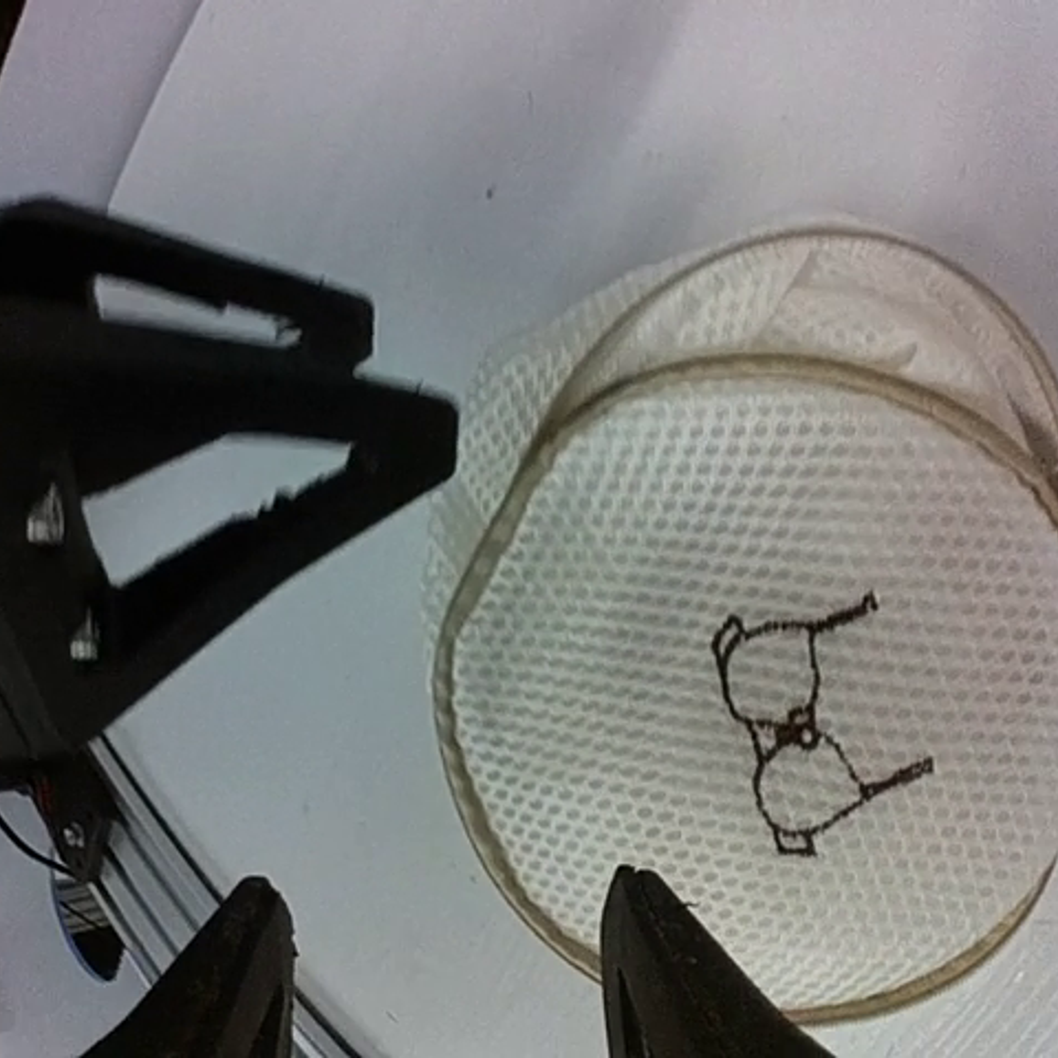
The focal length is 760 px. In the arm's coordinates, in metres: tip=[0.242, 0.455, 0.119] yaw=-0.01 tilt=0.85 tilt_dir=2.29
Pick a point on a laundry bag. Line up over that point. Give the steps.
Laundry bag: pixel (757, 563)
Spot straight below the gripper: (669, 798)
Error right in the picture ≈ 0.021 m
Error up in the picture ≈ 0.051 m
Picture right, in the arm's axes = (cos(yaw), sin(yaw)) = (cos(-0.01), sin(-0.01)) = (1.000, -0.010)
Picture up, in the arm's axes = (-sin(yaw), cos(yaw)) = (0.010, 1.000)
Move = error right · picture right + error up · picture up = 0.021 · (1.000, -0.010) + 0.051 · (0.010, 1.000) = (0.022, 0.051) m
Target = tip + move = (0.242, 0.455) + (0.022, 0.051) = (0.264, 0.506) m
Distance to move = √(0.022² + 0.051²) = 0.056 m
Lined up before moving (within 0.02 m)? 0.056 ≥ 0.02, so no
